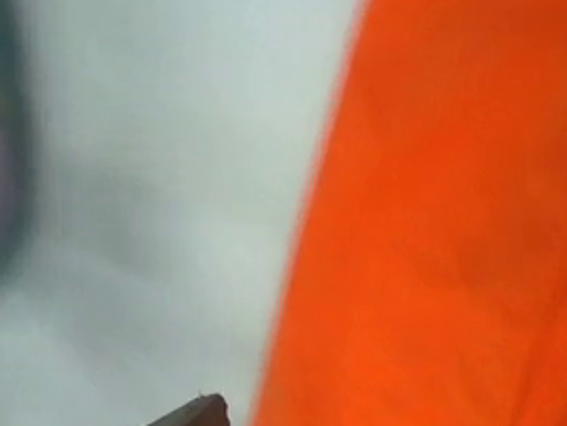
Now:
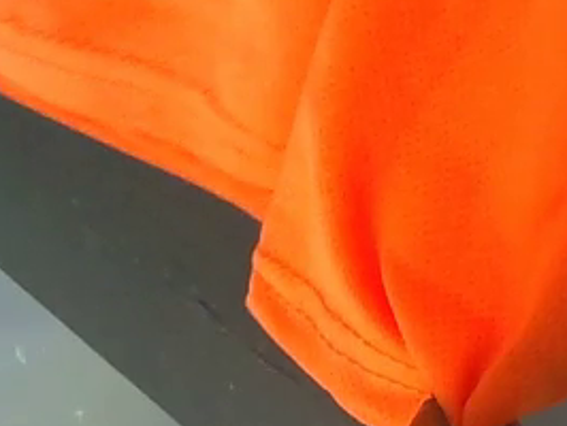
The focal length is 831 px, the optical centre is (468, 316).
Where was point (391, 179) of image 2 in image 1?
out of view
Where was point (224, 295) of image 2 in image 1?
out of view
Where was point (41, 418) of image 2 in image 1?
out of view
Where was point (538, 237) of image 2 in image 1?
out of view
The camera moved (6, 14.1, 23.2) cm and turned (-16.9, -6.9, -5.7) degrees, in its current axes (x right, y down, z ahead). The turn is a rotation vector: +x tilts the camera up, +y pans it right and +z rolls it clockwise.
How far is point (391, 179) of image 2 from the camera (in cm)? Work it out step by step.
Same point in image 1: out of view, so can't triangulate
Depth by eye ≈ 14.9 cm
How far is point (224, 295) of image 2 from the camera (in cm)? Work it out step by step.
Same point in image 1: out of view, so can't triangulate
Depth by eye ≈ 26.6 cm
